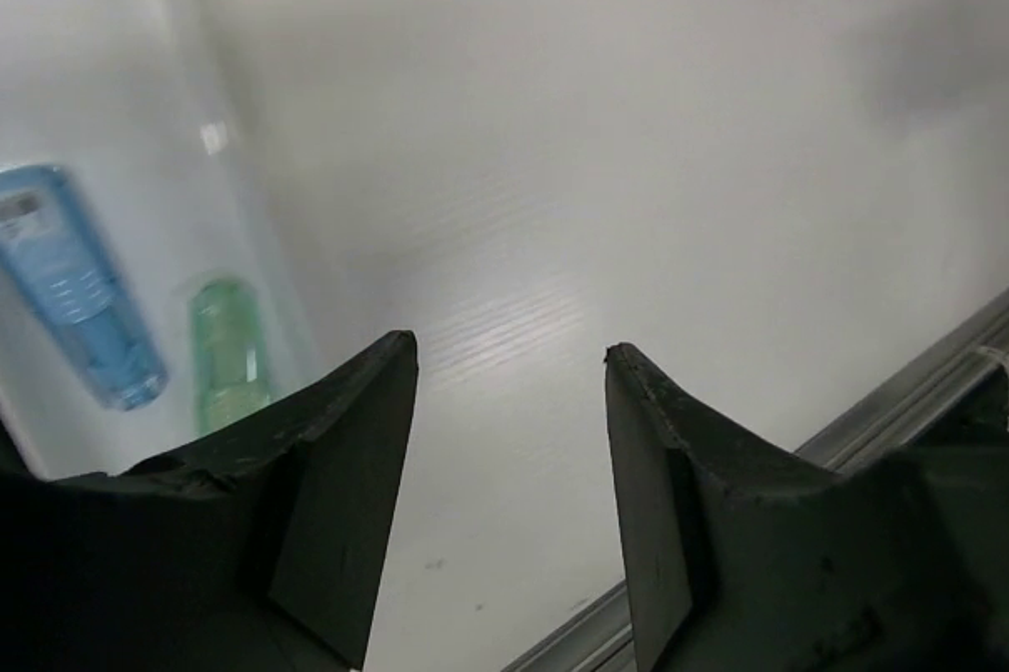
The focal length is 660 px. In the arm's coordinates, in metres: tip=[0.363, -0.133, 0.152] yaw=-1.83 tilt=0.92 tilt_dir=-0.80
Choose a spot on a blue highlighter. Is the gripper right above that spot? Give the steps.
Blue highlighter: pixel (54, 254)
Where the gripper would land: (331, 281)
Error right in the image ≈ -0.089 m
Error up in the image ≈ 0.017 m
Image right, in the arm's axes = (cos(yaw), sin(yaw)) = (cos(-1.83), sin(-1.83)) = (-0.256, -0.967)
Image up, in the arm's axes = (-sin(yaw), cos(yaw)) = (0.967, -0.256)
Move = error right × image right + error up × image up = -0.089 × (-0.256, -0.967) + 0.017 × (0.967, -0.256) = (0.039, 0.082) m
New position = tip + move = (0.363, -0.133) + (0.039, 0.082) = (0.402, -0.051) m
Distance to move = √(0.039² + 0.082²) = 0.091 m
Lined up (within 0.02 m)? 0.091 ≥ 0.02, so no
